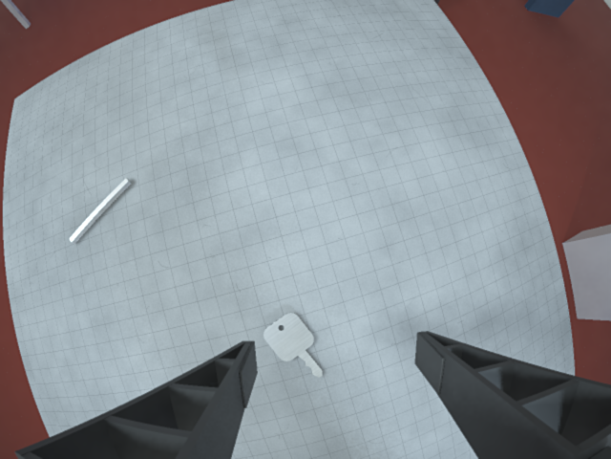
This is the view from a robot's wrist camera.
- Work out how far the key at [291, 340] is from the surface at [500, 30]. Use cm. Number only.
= 195.5
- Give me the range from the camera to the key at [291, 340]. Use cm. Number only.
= 19.3
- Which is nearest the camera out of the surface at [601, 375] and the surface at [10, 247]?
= surface at [10, 247]
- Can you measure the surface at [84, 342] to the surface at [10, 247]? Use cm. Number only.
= 13.0
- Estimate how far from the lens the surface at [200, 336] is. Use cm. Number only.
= 19.4
